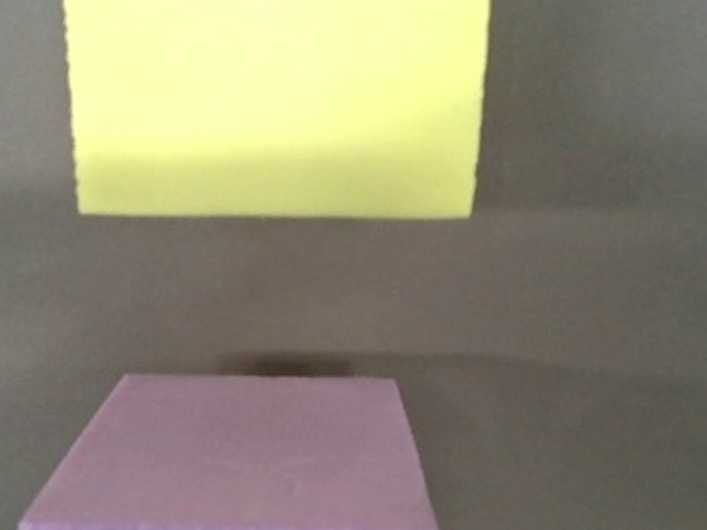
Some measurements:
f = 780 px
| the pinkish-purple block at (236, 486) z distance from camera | 12 centimetres |
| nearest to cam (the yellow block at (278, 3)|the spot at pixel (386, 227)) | the yellow block at (278, 3) |
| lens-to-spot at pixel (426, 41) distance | 11 centimetres |
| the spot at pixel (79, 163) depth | 12 centimetres |
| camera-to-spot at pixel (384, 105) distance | 12 centimetres |
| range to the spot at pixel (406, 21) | 11 centimetres |
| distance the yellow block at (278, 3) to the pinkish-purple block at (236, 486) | 7 centimetres |
